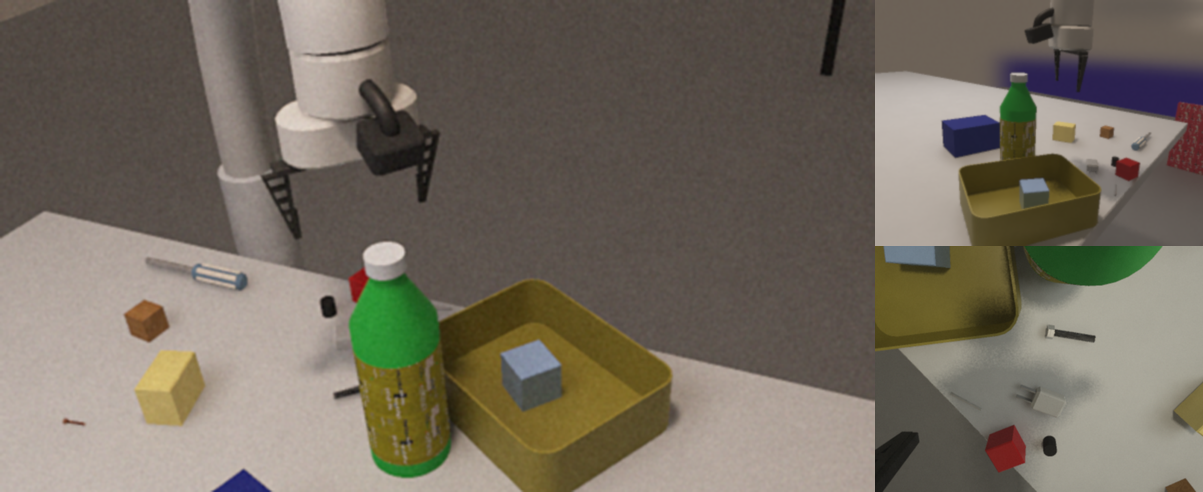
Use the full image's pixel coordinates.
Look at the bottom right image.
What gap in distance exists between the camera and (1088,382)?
27.7cm

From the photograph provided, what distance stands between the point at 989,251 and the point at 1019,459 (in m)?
0.21

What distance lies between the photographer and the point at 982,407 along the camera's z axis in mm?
285

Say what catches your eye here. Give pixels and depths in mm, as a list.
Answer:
- bolt (1068,335): 249 mm
- plug (1045,400): 266 mm
- cap (1049,445): 282 mm
- cube (1005,448): 265 mm

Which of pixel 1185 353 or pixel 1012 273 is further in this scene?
pixel 1185 353

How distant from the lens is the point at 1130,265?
100 mm

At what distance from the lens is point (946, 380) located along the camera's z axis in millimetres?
273

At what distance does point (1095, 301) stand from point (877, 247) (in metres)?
0.21

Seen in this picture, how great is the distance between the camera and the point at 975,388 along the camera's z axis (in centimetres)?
27.7

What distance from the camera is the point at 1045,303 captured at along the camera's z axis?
9.74 inches

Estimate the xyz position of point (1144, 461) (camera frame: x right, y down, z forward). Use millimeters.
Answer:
(133, 116, 315)

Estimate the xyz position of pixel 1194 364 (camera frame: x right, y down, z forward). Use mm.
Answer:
(169, -5, 273)

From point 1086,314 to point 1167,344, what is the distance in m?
0.09

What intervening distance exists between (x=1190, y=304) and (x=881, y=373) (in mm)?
1360

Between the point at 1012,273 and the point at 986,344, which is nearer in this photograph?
the point at 1012,273

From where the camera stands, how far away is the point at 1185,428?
0.984ft

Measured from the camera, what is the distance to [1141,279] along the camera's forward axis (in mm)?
242
